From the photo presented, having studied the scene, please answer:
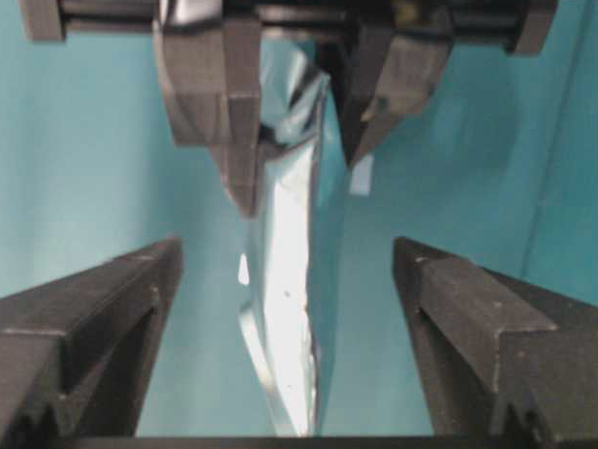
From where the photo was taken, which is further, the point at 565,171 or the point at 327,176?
the point at 565,171

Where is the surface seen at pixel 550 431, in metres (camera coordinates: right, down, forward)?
(0.031, 0.025, 0.076)

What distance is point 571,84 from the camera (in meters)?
0.290

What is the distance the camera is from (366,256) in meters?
0.306

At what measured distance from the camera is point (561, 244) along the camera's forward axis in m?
0.314

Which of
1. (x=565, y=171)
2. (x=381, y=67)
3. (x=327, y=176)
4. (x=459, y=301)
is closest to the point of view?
(x=459, y=301)

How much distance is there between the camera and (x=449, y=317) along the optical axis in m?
0.111

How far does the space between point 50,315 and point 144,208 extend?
0.194 metres

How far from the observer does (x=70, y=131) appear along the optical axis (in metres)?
0.275

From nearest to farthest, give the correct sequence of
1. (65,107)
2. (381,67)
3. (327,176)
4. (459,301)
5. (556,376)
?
(556,376), (459,301), (327,176), (381,67), (65,107)

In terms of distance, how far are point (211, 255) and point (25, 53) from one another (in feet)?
0.389

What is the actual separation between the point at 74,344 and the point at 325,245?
78 mm

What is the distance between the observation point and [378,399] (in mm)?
330

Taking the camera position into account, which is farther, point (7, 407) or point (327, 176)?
point (327, 176)

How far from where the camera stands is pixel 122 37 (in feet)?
0.873

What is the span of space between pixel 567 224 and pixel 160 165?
19.8 cm

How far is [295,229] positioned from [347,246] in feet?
0.498

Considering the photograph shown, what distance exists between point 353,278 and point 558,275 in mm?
105

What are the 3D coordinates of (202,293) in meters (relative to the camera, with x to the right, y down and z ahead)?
(-0.047, 0.033, 0.304)

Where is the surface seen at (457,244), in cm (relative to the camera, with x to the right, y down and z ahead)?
(7.8, 1.0, 30.9)

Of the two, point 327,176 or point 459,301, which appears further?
point 327,176

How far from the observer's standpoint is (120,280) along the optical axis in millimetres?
117

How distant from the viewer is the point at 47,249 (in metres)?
0.291
